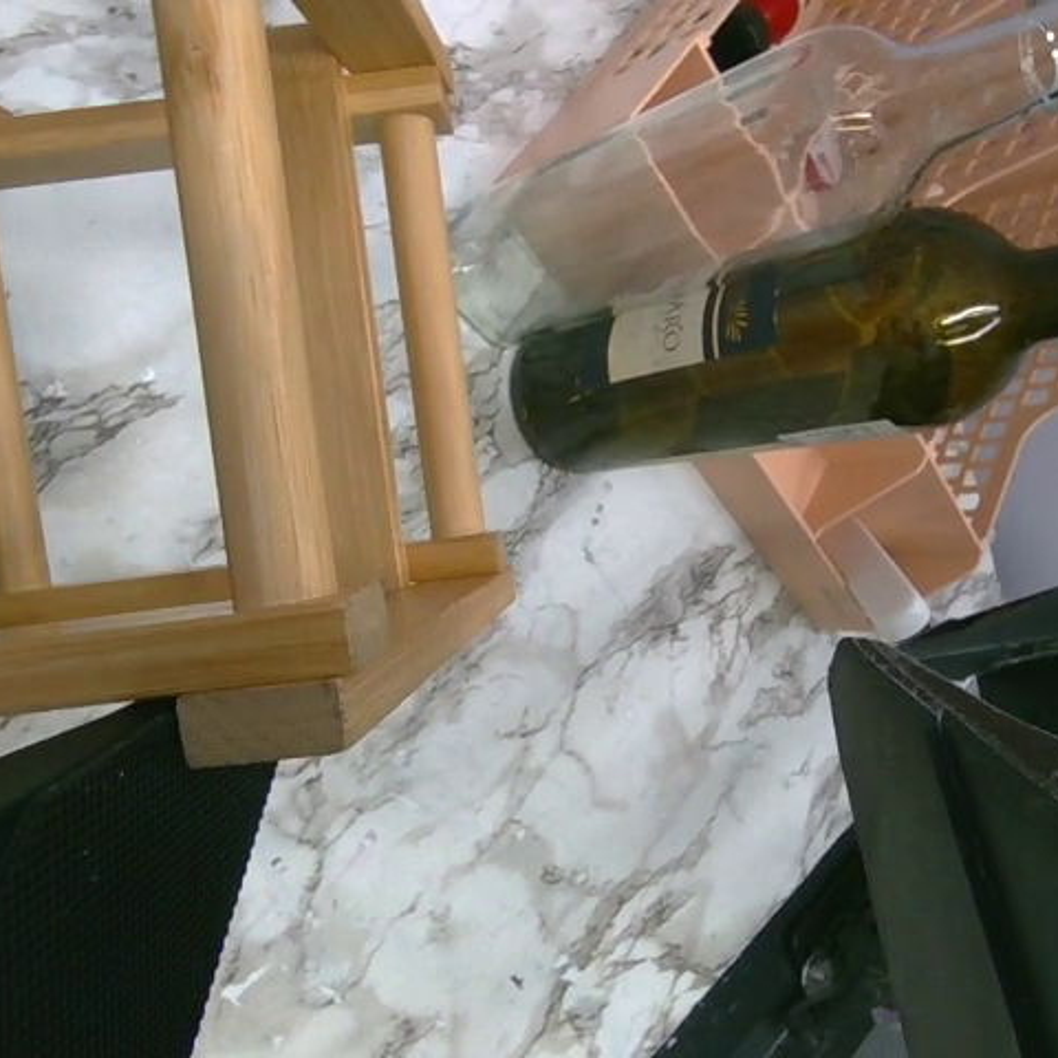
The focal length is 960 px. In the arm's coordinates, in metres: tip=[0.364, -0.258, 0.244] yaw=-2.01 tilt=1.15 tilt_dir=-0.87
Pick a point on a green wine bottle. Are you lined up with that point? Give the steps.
Green wine bottle: at (851, 340)
Going straight down, the gripper lands at: (112, 651)
Error right in the picture ≈ 0.164 m
Error up in the picture ≈ 0.099 m
Picture right, in the arm's axes = (cos(yaw), sin(yaw)) = (cos(-2.01), sin(-2.01)) = (-0.425, -0.905)
Picture up, in the arm's axes = (-sin(yaw), cos(yaw)) = (0.905, -0.425)
Move = error right · picture right + error up · picture up = 0.164 · (-0.425, -0.905) + 0.099 · (0.905, -0.425) = (0.020, -0.190) m
New position = tip + move = (0.364, -0.258) + (0.020, -0.190) = (0.384, -0.448) m
Distance to move = √(0.020² + (-0.190)²) = 0.191 m
Lined up (within 0.02 m)? 0.191 ≥ 0.02, so no
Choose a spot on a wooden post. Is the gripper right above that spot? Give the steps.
Wooden post: at (214, 65)
Going straight down, the gripper lands at: (112, 651)
Error right in the picture ≈ -0.061 m, after correcting for the viewing angle (in raw pixels, the point is right of the landing spot)
Error up in the picture ≈ 0.068 m
Picture right, in the arm's axes = (cos(yaw), sin(yaw)) = (cos(-2.01), sin(-2.01)) = (-0.425, -0.905)
Picture up, in the arm's axes = (-sin(yaw), cos(yaw)) = (0.905, -0.425)
Move = error right · picture right + error up · picture up = -0.061 · (-0.425, -0.905) + 0.068 · (0.905, -0.425) = (0.087, 0.026) m
New position = tip + move = (0.364, -0.258) + (0.087, 0.026) = (0.451, -0.232) m
Distance to move = √(0.087² + 0.026²) = 0.091 m
Lined up (within 0.02 m)? 0.091 ≥ 0.02, so no
